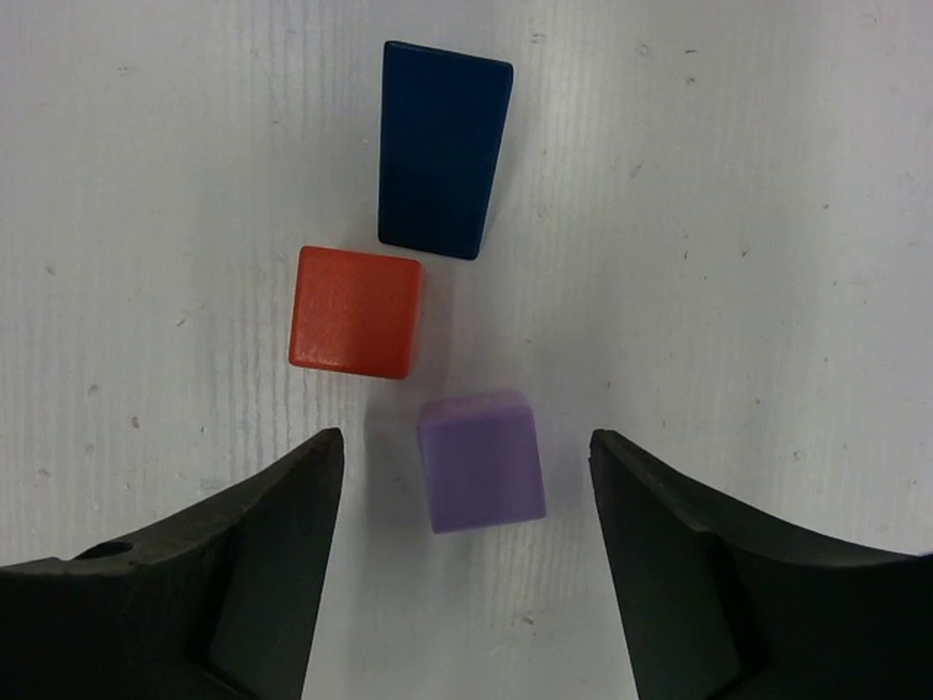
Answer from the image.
In top-left-origin pixel coordinates, would checking whether the y of the lilac-purple block @ (481, 460) is below the y of the orange-red block @ (357, 299) numerically return true?
Options: yes | no
no
Suppose the gripper picks items starting from the bottom of the frame and working up. Which of the lilac-purple block @ (481, 460) or the orange-red block @ (357, 299) does it pick second?
Options: the lilac-purple block | the orange-red block
the orange-red block
